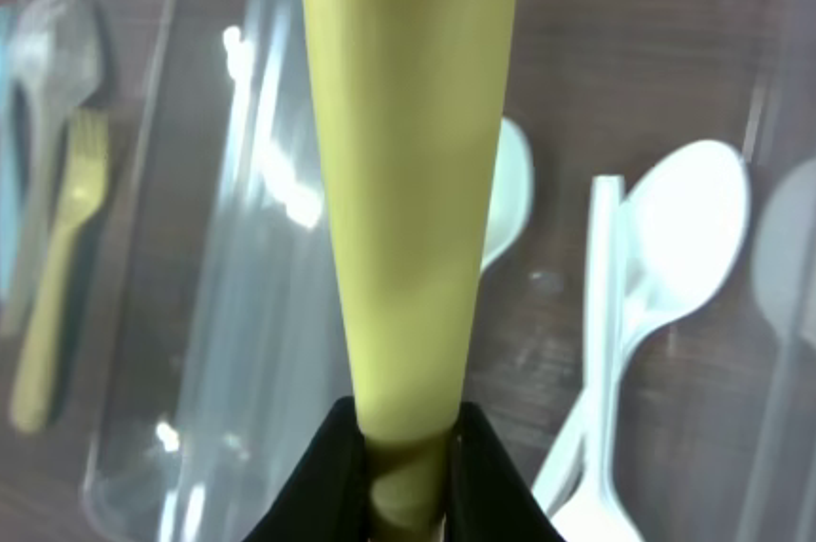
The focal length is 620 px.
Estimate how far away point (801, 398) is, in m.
0.197
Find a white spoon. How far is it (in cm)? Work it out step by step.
Position in the image: (511, 201)
Opposite edges: (503, 253), (521, 130)
Size in pixels = √((521 - 503)² + (253 - 130)²) = 124 px
Real size ≈ 4.6 cm
Depth = focal length · real size / size in pixels = 620 · 4.6 / 124 = 23.0 cm
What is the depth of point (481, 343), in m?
0.231
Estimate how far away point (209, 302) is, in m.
0.269
